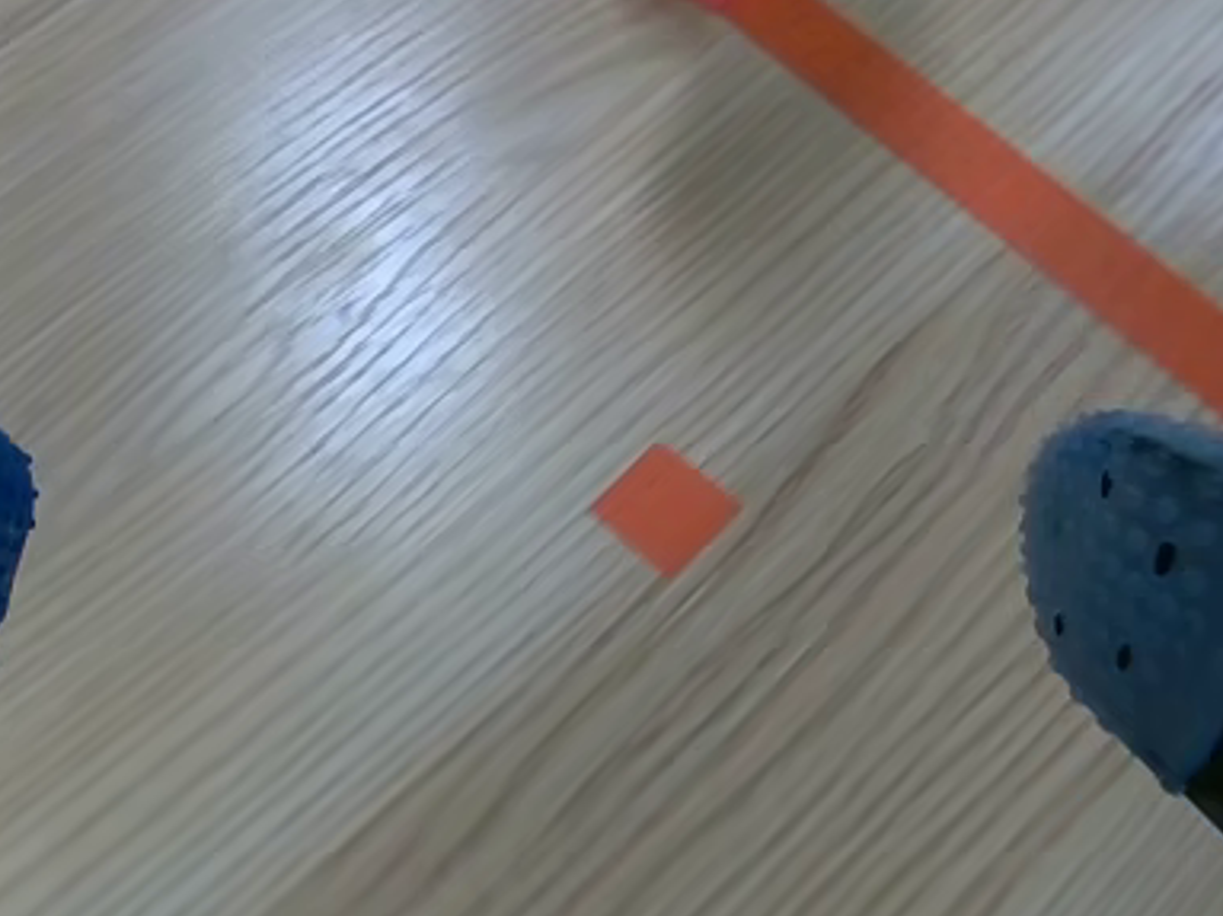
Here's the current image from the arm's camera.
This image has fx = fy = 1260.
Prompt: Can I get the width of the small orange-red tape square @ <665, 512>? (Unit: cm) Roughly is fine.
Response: Approx. 2 cm

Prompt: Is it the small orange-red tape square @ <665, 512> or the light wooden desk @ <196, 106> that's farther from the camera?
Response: The light wooden desk

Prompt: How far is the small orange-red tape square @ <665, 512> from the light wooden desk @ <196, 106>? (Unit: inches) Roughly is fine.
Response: Approx. 5 in

